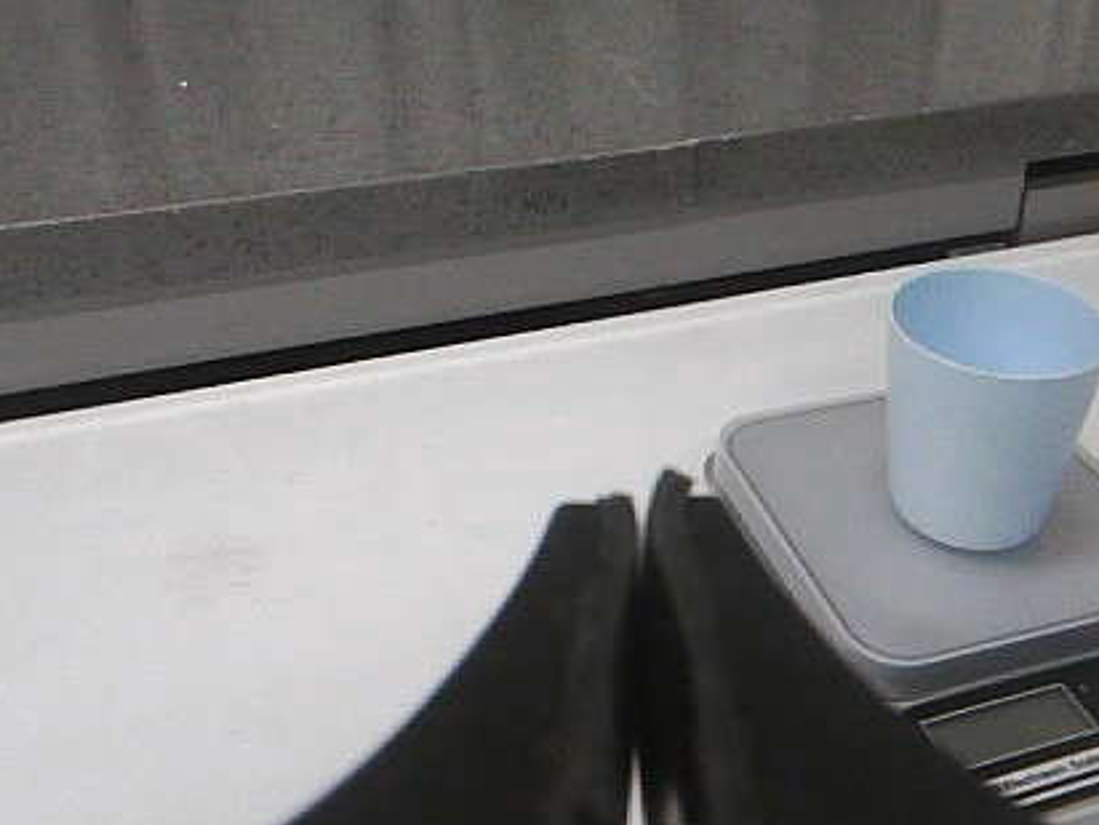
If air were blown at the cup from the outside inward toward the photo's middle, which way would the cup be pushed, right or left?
left

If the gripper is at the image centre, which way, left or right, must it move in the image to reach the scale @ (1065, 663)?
right

